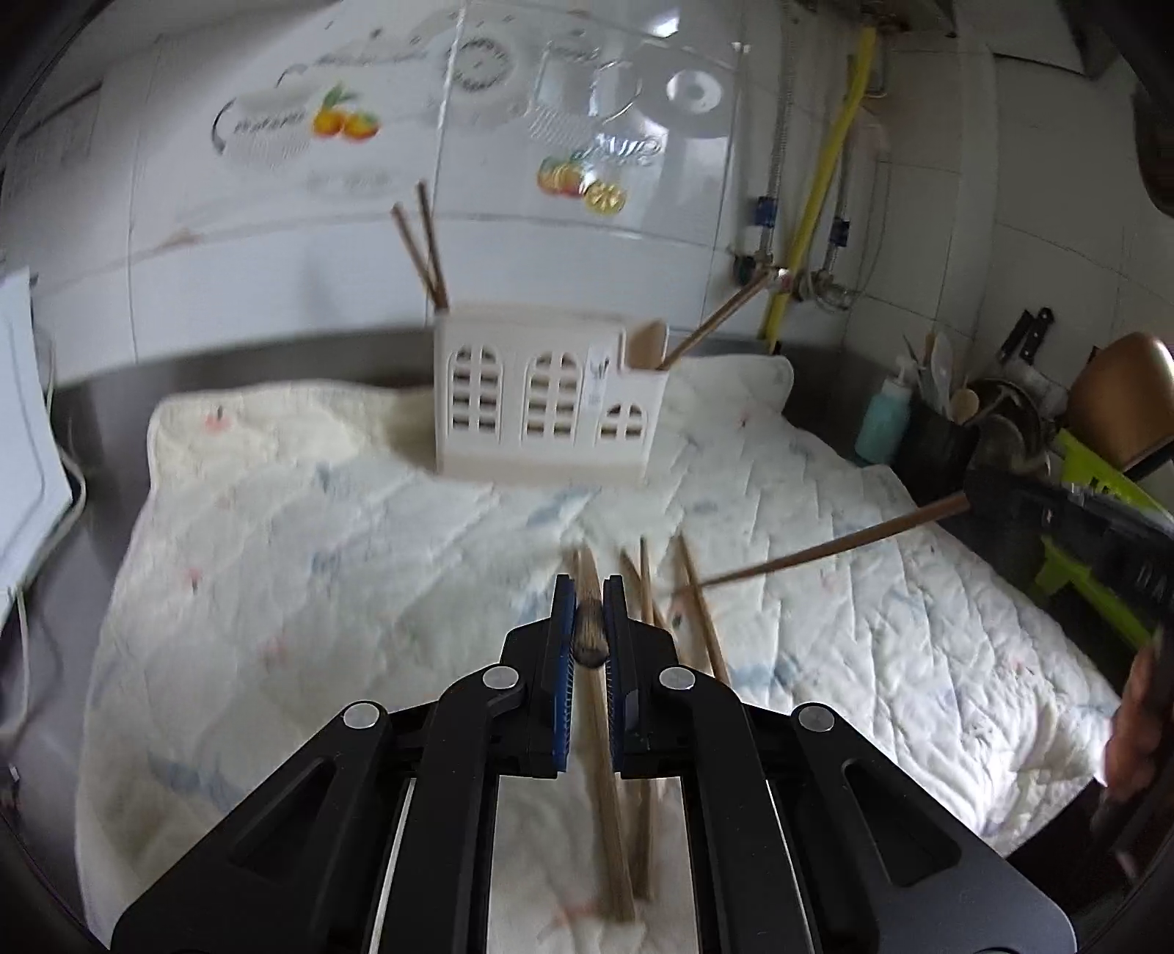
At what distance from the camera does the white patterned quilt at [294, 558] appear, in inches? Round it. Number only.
10
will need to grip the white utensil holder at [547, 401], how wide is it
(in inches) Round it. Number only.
7
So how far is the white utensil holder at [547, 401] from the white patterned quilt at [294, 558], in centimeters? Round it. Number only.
23
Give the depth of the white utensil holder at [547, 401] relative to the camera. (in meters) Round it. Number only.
0.35
